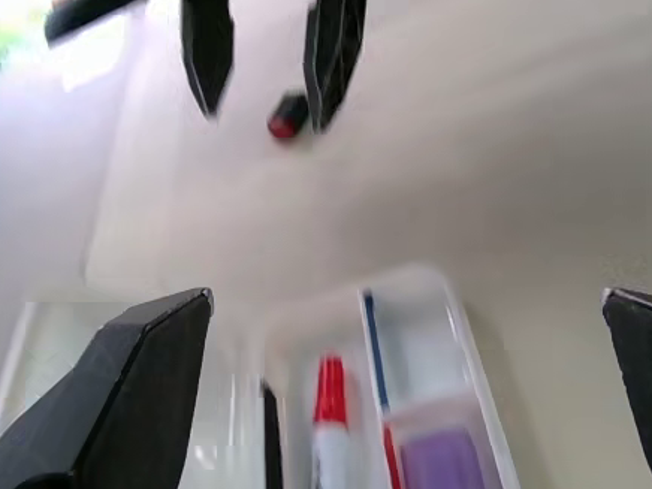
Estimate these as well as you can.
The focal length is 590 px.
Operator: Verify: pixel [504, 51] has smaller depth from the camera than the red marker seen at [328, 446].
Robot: no
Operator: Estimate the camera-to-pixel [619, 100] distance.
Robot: 28.0 centimeters
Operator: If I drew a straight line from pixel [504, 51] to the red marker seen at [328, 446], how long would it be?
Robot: 24.9 centimeters
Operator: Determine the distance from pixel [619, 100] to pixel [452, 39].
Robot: 12.8 centimeters
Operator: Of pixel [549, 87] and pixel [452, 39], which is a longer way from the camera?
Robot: pixel [452, 39]
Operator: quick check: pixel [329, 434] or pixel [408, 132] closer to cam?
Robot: pixel [329, 434]
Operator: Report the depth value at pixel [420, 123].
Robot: 33.1 centimeters
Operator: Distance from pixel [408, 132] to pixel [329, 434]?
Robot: 18.0 centimeters
